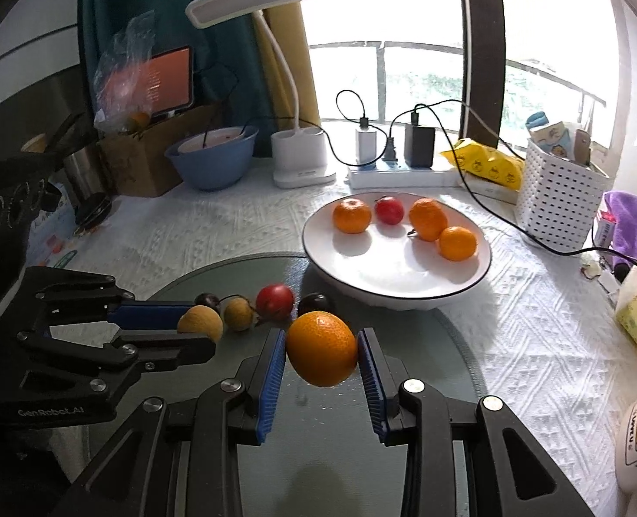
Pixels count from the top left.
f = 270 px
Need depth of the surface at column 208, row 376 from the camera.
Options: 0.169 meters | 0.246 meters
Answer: 0.169 meters
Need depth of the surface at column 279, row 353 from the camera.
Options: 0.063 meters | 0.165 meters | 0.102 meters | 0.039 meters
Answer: 0.102 meters
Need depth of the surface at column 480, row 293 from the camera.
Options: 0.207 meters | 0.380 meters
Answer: 0.207 meters
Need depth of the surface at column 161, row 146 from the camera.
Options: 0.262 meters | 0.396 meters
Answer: 0.396 meters
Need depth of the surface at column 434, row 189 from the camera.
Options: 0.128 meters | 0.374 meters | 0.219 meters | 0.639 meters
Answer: 0.374 meters
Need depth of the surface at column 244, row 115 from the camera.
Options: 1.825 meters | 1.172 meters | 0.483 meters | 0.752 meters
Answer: 0.483 meters
